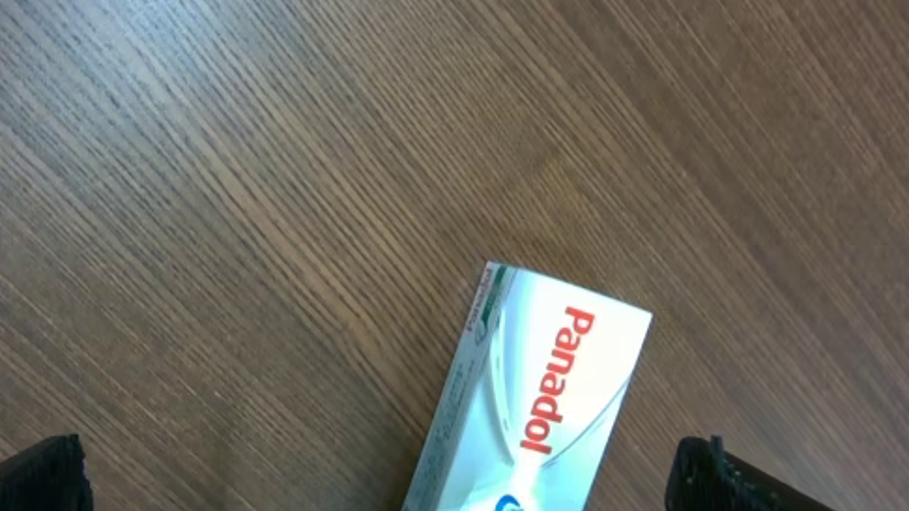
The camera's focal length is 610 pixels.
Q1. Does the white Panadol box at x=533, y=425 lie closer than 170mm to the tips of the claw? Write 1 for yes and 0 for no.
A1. 1

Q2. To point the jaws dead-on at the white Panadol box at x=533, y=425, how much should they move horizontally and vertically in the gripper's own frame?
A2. right by 49mm; down by 60mm

